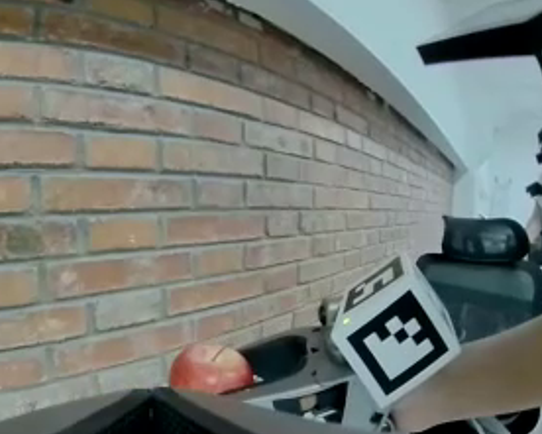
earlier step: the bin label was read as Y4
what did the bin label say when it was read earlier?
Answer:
the bin label said Y4.
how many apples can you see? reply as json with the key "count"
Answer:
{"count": 1}
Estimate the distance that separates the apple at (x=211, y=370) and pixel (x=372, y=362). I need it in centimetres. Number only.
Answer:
12.6
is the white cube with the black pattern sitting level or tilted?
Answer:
tilted
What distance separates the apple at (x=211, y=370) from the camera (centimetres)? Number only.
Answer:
22.6
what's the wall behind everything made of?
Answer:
the wall is made of bricks.
